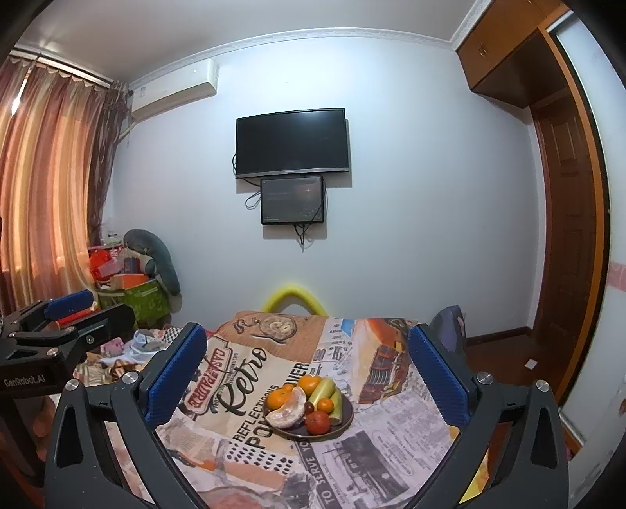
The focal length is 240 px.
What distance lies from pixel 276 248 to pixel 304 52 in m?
1.521

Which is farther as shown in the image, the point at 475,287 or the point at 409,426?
the point at 475,287

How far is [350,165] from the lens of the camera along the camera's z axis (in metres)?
1.443

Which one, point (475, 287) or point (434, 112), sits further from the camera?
point (475, 287)

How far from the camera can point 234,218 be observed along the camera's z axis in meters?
1.573

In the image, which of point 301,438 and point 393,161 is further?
point 393,161

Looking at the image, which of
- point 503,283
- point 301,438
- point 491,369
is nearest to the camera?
point 301,438

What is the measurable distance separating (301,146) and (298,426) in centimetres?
143.3

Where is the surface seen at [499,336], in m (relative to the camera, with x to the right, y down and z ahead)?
(1.650, 0.657, 1.485)

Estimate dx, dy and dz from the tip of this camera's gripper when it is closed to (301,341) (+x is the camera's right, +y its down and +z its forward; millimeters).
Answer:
(-13, 229, 630)

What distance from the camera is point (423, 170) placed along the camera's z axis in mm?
1391

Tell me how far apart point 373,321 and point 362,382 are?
0.995 feet

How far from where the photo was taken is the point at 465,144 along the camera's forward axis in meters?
1.316

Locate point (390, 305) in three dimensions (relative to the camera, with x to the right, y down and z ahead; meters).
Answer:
(0.575, 0.314, 1.548)

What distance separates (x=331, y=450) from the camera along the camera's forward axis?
34.2 cm

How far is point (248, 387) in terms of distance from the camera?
0.541m

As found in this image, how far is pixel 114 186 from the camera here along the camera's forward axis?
5.399 feet

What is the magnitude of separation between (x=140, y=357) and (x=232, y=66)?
6.602ft

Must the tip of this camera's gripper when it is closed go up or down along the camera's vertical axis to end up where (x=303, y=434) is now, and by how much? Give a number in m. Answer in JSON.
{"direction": "down", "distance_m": 0.298}

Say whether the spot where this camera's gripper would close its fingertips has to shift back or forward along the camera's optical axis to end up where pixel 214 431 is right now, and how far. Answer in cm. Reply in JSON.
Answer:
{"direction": "forward", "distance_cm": 24.7}

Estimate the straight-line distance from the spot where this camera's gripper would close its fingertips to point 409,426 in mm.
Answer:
445

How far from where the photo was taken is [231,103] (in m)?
1.454

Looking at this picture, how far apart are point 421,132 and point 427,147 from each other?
4.23 inches

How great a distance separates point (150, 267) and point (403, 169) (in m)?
1.871

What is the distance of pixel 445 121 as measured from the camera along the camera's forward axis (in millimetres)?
1306

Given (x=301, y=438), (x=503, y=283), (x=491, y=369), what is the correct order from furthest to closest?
(x=503, y=283) → (x=491, y=369) → (x=301, y=438)

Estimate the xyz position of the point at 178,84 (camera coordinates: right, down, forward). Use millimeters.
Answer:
(-978, -1352, 1313)
